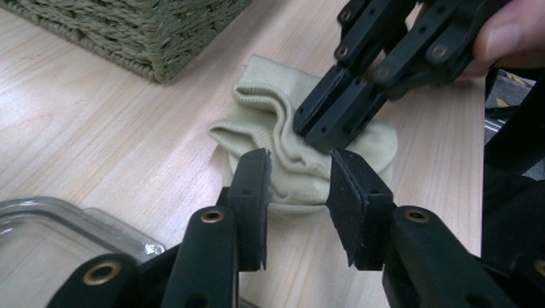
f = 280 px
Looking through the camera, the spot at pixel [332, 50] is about 21.4 centimetres away.
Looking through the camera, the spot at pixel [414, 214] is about 7.1 centimetres away.
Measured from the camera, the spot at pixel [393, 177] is 16.3 centimetres away.
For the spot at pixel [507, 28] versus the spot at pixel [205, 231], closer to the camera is the spot at pixel [205, 231].
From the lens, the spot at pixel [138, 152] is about 14.4 centimetres away.
